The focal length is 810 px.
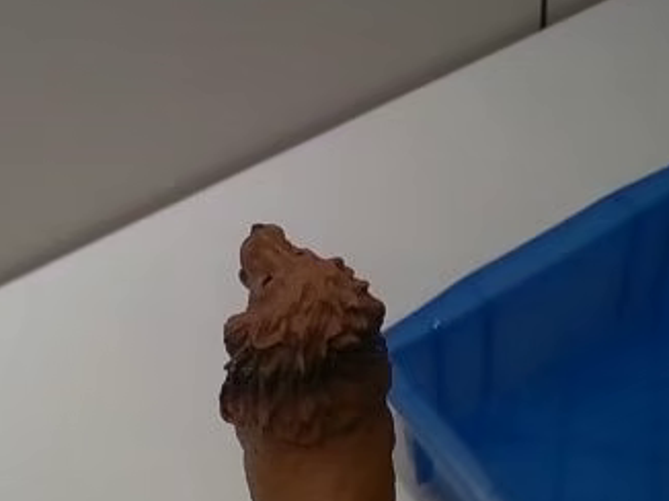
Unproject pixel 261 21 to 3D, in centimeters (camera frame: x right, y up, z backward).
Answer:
(-3.8, 11.8, -42.1)

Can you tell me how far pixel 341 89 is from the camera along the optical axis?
474 millimetres

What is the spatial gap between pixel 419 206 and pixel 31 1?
0.209 meters

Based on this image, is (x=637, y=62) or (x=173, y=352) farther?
(x=637, y=62)

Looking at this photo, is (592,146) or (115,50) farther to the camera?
(592,146)

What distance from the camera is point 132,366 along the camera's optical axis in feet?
1.202

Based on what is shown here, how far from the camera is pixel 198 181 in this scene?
0.455m

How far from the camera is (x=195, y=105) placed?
427mm

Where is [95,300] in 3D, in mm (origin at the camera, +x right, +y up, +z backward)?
(-119, -25, -397)

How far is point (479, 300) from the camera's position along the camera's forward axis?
281 mm

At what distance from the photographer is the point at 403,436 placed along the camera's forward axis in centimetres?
32.7

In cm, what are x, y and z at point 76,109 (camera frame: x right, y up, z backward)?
(-12.6, 6.8, -39.1)

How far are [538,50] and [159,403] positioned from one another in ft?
1.053

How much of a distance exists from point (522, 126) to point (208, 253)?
0.190 meters

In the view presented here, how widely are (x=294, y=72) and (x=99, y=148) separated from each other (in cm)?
11.5

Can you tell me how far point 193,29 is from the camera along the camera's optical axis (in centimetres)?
40.2

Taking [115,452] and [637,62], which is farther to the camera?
[637,62]

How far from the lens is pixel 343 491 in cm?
14.9

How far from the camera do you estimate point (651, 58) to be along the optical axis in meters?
0.491

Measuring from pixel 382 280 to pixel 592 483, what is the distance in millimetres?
136

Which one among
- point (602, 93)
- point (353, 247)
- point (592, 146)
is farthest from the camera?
point (602, 93)

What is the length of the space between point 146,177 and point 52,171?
52mm

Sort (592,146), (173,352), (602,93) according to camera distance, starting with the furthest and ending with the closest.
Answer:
(602,93)
(592,146)
(173,352)
